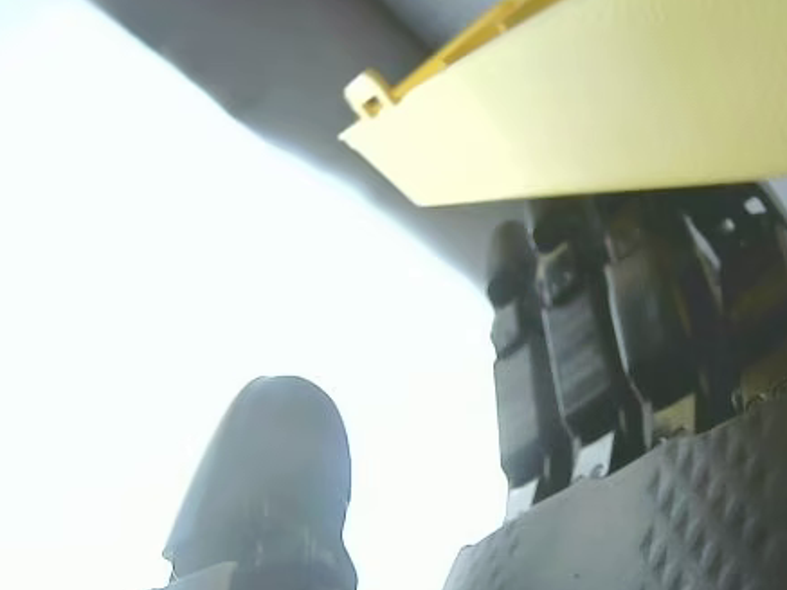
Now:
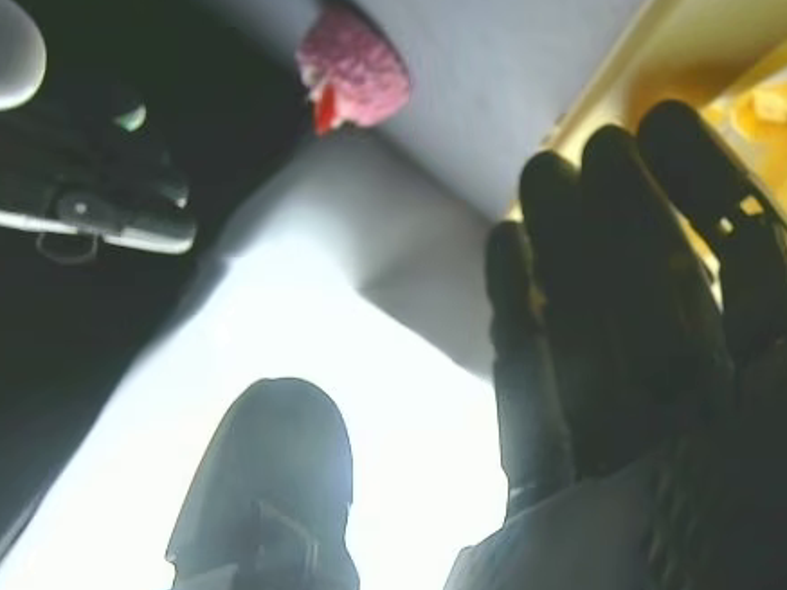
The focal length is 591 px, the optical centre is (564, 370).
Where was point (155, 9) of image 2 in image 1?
out of view
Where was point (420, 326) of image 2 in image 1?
[180, 49]
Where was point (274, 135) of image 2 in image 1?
out of view
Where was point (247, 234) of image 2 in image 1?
out of view
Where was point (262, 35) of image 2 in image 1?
out of view
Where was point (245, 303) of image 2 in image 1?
out of view
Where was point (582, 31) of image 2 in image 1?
out of view
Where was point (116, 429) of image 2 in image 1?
out of view
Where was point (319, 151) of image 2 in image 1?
out of view
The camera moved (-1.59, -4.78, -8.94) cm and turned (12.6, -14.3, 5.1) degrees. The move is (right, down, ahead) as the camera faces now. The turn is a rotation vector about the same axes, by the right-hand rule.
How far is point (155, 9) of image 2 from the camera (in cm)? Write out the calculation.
Same point in image 1: out of view, so can't triangulate
Depth by eye ≈ 51.7 cm
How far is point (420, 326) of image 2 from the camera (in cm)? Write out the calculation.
Same point in image 1: (180, 49)
Lens distortion: small
With the camera's turn undone = (180, 49) rotated by (-12.6, 14.3, -5.1) degrees = (368, 249)
Shift in y = 249 − 326 = -77 px
Pixels from centre = 249 − 370 = -121 px
Depth = (focal length × move down − pixels from centre × move ahead) / shift = (591 × (-4.78) − (-121) × (-8.94)) / (-77) = (-2824.98 − 1081.74) / (-77) = -3906.72 / (-77) = 50.7 cm
